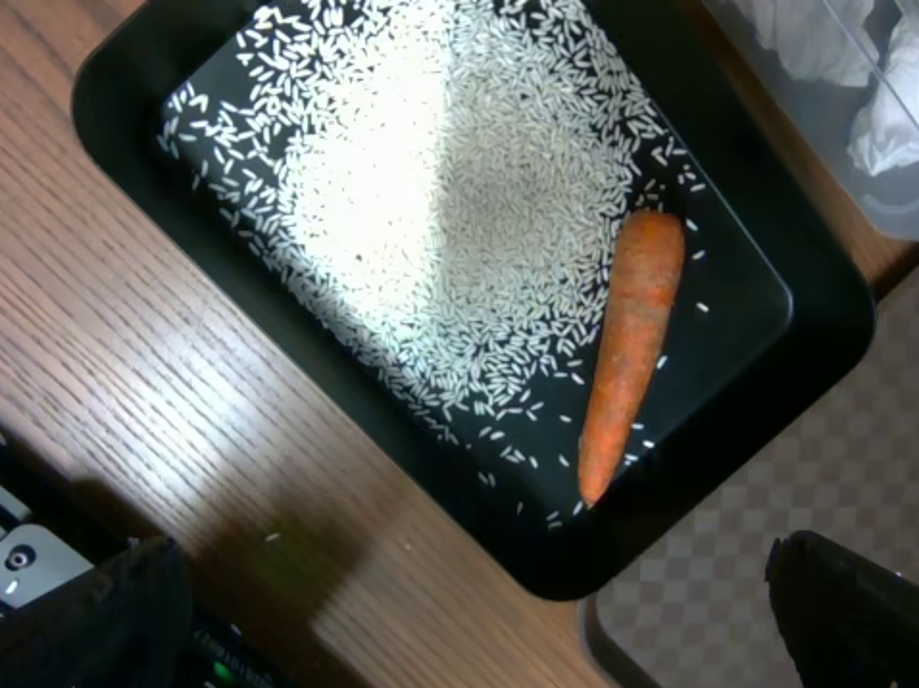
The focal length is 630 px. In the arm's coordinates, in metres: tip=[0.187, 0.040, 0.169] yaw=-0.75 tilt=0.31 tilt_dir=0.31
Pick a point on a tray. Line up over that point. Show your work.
Tray: at (764, 352)
Where the gripper would land: (408, 349)
Gap right in the picture ~ 0.165 m
Gap up in the picture ~ -0.004 m
Picture right, in the arm's axes = (cos(yaw), sin(yaw)) = (cos(-0.75), sin(-0.75)) = (0.732, -0.682)
Picture up, in the arm's axes = (-sin(yaw), cos(yaw)) = (0.682, 0.732)
Move = gap right * picture right + gap up * picture up = 0.165 * (0.732, -0.682) + (-0.004) * (0.682, 0.732) = (0.118, -0.115) m
Goal = tip + move = (0.187, 0.040) + (0.118, -0.115) = (0.305, -0.075) m
Distance to move = sqrt(0.118**2 + (-0.115)**2) = 0.165 m
Lined up before the move (within 0.02 m)? 0.165 >= 0.02, so no
